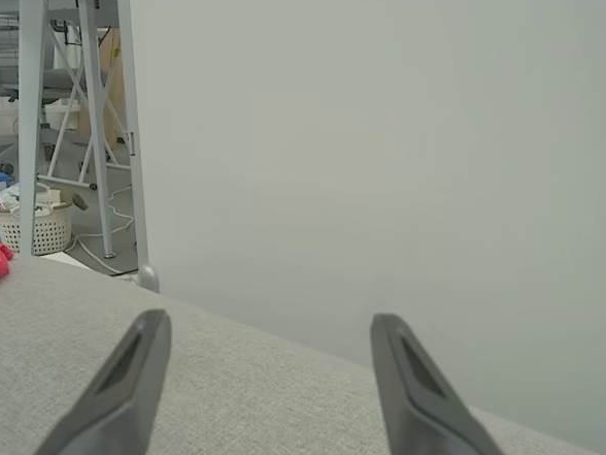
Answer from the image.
Estimate the distance between the camera and the surface at (351,250). [metres] No need to be exact.
Its depth is about 0.59 m.
Estimate the distance between the camera and the surface at (243,363). [metres] No need to be exact.
It's 0.34 m away.
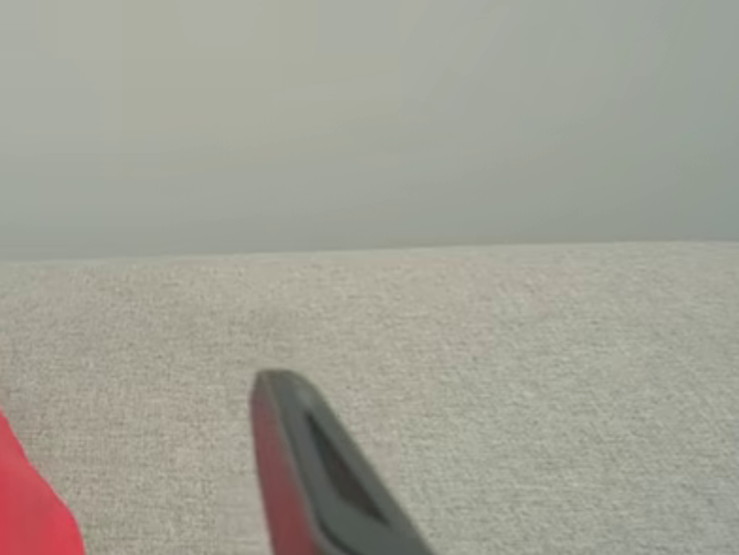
Estimate the distance between the camera and the surface at (577,204). [metres] No need to be exact.
Its depth is about 0.75 m.
Estimate the distance between the camera and the surface at (575,550). [metres] No need to be exact.
It's 0.31 m away.
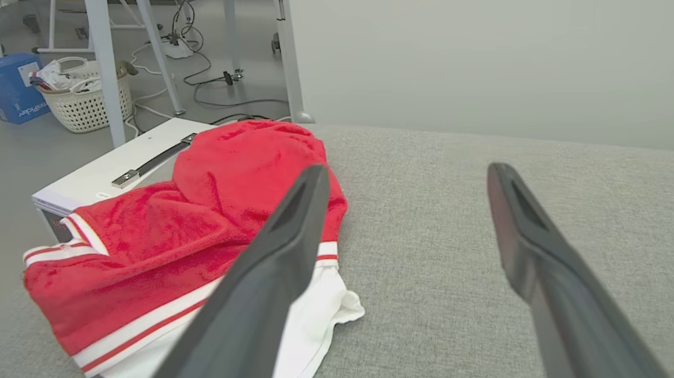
Estimate the distance between the camera and the surface at (268,189). [metres] No need to be exact.
Its depth is about 0.32 m.
Estimate the distance between the camera and the surface at (550,25). [metres] No need to be exact.
It's 0.54 m away.
